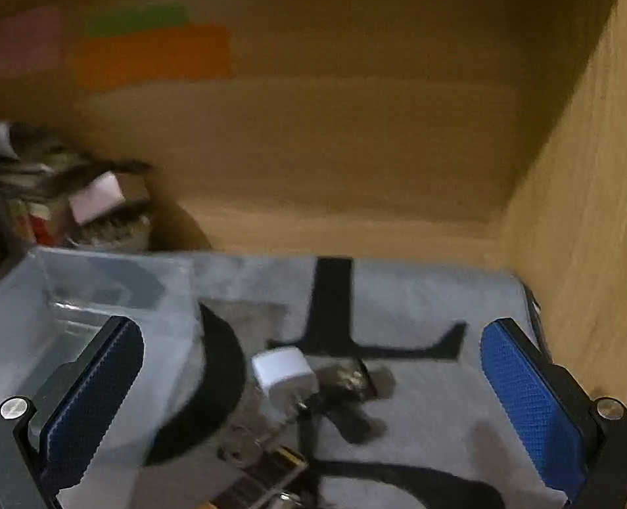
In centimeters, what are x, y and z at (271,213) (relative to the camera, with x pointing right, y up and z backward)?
(-4.9, 4.9, -47.4)

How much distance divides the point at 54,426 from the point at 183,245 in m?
0.461

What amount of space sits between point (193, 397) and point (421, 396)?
171 mm

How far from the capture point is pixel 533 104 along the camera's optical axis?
0.337m

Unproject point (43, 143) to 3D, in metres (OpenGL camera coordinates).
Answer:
(-0.350, 0.134, -0.425)

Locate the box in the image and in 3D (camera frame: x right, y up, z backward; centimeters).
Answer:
(111, 287), at (-17.7, -3.3, -32.4)

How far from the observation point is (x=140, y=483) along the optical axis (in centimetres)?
21.3

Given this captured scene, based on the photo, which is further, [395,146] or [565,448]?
[395,146]

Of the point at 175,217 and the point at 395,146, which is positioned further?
the point at 175,217

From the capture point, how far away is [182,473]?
22.6 centimetres

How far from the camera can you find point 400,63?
0.376 meters

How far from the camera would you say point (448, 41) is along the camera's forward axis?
357mm

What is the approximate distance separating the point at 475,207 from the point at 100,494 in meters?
0.454

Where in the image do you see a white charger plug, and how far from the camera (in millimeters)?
(282, 373), 267 millimeters

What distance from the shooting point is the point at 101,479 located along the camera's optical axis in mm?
210

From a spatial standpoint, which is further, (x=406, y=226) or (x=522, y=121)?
(x=406, y=226)

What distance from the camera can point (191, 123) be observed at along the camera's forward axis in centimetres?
43.0

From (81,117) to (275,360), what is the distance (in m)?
0.396

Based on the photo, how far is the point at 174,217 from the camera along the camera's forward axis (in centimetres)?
48.9
